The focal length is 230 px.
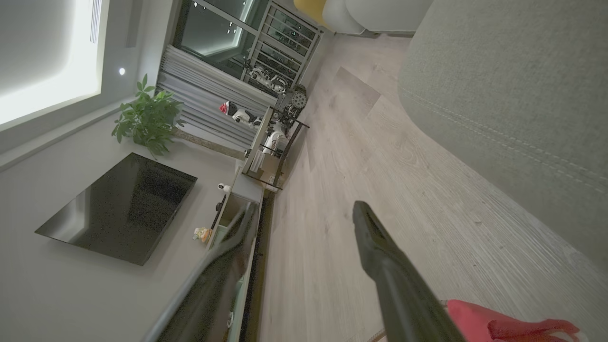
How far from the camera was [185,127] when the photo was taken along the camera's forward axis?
3.43 meters

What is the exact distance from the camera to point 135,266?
5.679 feet

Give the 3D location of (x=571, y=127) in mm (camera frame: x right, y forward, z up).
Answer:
(242, 205, 40)

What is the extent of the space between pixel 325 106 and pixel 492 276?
6.252 feet

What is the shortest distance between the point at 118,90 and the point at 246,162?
2.33 meters

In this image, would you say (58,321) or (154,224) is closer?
(58,321)

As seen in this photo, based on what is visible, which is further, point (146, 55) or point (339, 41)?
point (146, 55)

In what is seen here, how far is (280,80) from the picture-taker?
10.440ft

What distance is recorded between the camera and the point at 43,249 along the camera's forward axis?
1.55 meters

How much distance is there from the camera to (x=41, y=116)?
7.357 ft

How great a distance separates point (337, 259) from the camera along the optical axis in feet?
3.37

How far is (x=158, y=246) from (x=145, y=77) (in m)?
2.70

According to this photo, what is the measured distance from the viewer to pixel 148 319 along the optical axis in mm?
1517

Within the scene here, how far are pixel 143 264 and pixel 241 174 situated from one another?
3.850 ft

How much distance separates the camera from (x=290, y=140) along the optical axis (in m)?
2.61

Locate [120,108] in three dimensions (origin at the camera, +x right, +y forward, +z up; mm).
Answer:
(-2242, 2854, 766)

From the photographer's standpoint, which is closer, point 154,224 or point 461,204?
point 461,204

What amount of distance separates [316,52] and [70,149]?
10.386ft

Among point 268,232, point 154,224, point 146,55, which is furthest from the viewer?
point 146,55

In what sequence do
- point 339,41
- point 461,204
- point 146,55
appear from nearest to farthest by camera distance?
point 461,204 < point 339,41 < point 146,55

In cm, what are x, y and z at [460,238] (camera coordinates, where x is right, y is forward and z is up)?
(37.5, 56.3, -16.1)

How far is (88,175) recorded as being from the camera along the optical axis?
85.96 inches

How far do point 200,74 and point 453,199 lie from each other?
3.76 meters
